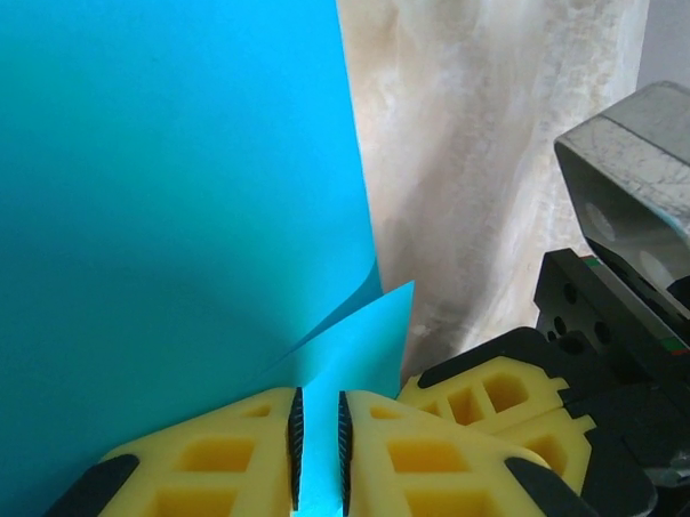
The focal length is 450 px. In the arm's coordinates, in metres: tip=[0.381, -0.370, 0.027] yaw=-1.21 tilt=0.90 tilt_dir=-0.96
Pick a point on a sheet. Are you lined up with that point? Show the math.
Sheet: at (153, 198)
Going straight down, the gripper lands at: (300, 400)
Offset right in the picture ≈ -0.030 m
Offset up in the picture ≈ 0.048 m
Picture right, in the arm's axes = (cos(yaw), sin(yaw)) = (cos(-1.21), sin(-1.21)) = (0.353, -0.936)
Picture up, in the arm's axes = (-sin(yaw), cos(yaw)) = (0.936, 0.353)
Move = offset right × picture right + offset up × picture up = -0.030 × (0.353, -0.936) + 0.048 × (0.936, 0.353) = (0.034, 0.045) m
Target = tip + move = (0.381, -0.370) + (0.034, 0.045) = (0.415, -0.325) m
Distance to move = √(0.034² + 0.045²) = 0.056 m
Lined up (within 0.02 m)? 0.056 ≥ 0.02, so no
